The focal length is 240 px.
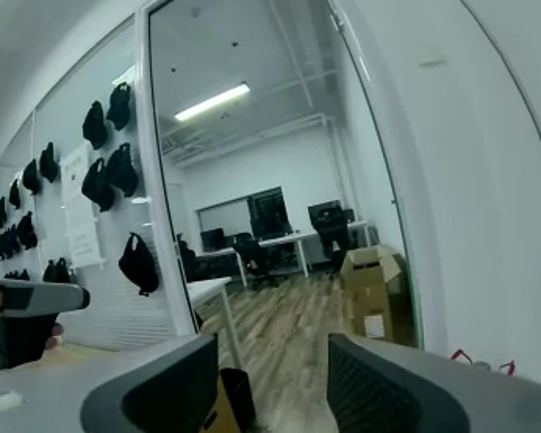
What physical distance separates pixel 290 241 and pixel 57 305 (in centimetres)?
430.9

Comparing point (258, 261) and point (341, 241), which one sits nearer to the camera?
point (341, 241)

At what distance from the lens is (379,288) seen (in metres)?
1.334

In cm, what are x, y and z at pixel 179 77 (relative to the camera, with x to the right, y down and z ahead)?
(-140.2, -213.9, 322.2)

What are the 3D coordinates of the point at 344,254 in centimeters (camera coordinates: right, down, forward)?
(119.3, 60.2, 367.9)

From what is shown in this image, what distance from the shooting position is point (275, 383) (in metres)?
1.404

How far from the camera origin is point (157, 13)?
1.071m

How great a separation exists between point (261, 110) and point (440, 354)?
14.349 feet

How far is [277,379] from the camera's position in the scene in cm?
145.9

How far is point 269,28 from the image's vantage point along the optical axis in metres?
2.711

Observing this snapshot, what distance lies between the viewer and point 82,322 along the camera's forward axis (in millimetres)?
1181

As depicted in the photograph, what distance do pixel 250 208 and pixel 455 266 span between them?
4.268 metres

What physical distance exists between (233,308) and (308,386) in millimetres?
2153

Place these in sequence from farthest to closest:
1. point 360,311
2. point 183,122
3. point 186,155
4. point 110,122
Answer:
point 186,155, point 183,122, point 360,311, point 110,122

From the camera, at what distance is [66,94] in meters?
1.227

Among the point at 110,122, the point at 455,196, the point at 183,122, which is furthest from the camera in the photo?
the point at 183,122

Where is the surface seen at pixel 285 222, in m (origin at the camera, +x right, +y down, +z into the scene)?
(0.293, 0.123, 4.652)

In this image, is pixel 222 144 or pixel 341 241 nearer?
pixel 341 241

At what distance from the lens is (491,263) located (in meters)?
0.554

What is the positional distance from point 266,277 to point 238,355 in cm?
286.9

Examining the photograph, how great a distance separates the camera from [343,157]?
4392mm

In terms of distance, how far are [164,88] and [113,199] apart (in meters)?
3.162

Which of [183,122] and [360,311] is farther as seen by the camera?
[183,122]
